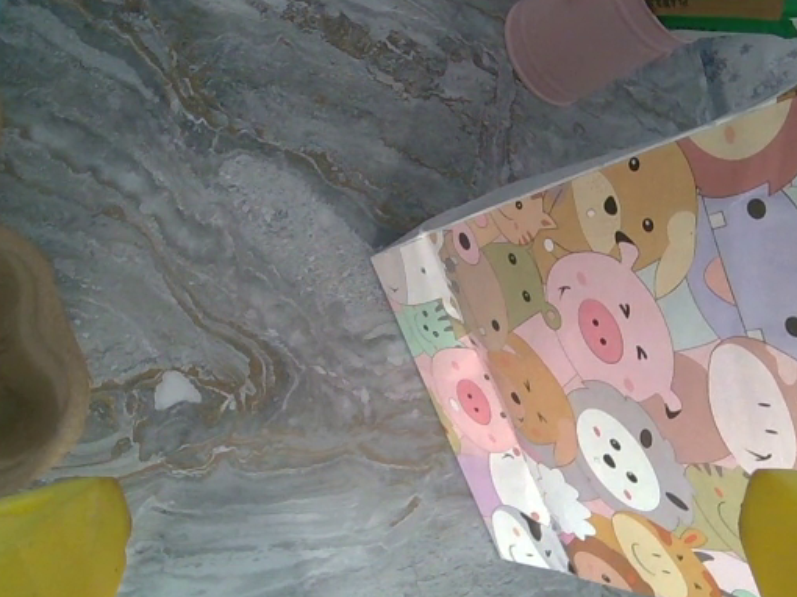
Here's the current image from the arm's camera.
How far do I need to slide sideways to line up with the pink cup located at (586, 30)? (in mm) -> 109 millimeters right
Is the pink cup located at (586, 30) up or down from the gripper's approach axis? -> up
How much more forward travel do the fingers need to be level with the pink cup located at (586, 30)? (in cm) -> 39.2 centimeters
